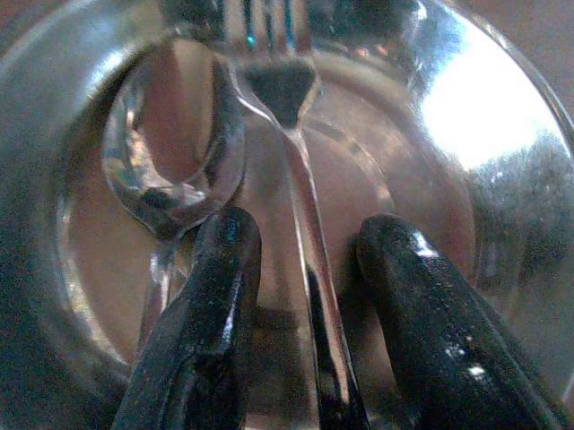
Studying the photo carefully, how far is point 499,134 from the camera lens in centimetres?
12.2

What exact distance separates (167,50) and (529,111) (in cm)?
12.0

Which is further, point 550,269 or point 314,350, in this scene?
point 550,269

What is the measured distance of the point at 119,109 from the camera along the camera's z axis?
0.107 m

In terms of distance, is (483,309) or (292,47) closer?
(483,309)

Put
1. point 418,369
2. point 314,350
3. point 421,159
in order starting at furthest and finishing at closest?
1. point 421,159
2. point 314,350
3. point 418,369

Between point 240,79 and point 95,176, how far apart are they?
0.054 meters

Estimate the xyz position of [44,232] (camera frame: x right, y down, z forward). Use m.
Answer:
(-0.069, 0.005, 0.101)

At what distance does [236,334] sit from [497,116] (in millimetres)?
114

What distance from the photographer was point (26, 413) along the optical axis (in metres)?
0.076

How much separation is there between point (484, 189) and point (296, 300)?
77mm

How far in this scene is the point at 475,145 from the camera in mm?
126

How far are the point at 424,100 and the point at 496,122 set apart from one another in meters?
0.025

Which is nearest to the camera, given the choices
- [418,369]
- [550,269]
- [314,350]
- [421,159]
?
[418,369]

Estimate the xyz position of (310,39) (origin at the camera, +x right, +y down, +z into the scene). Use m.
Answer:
(0.007, -0.062, 0.127)

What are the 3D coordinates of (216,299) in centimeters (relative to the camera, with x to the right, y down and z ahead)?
(-1.3, 1.5, 6.4)

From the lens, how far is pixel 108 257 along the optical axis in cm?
10.3

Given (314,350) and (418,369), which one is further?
(314,350)

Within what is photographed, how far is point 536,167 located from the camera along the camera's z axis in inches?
4.54

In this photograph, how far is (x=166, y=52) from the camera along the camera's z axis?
11.4 cm

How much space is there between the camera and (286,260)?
0.101 metres

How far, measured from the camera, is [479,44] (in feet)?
0.407

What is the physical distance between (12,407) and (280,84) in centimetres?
11.0
